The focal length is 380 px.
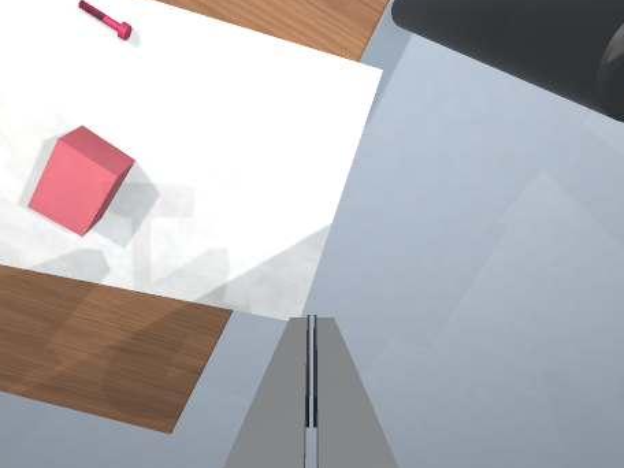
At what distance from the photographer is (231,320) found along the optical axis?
5.711ft

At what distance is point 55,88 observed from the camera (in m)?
0.309

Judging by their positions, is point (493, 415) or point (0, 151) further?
point (493, 415)

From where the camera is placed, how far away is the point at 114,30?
28.8 cm

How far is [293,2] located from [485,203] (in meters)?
1.305

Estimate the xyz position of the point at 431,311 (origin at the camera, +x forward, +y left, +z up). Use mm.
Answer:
(1687, -546, -357)

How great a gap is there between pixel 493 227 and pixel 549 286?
432 millimetres

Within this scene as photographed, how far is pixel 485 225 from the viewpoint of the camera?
1451mm

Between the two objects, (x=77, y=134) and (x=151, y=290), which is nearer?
(x=77, y=134)

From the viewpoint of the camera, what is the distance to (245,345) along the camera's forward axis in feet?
5.990

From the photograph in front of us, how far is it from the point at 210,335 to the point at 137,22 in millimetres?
323

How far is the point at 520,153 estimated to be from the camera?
1304 millimetres

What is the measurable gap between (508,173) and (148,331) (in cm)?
130.2

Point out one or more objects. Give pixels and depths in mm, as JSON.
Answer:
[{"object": "bolt", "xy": [97, 14], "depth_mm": 275}, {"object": "block", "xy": [80, 179], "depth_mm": 310}]

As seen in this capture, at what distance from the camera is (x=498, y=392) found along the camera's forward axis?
6.507 feet

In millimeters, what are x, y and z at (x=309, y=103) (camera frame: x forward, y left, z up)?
(311, 1, 103)

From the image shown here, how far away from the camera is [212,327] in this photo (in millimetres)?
446
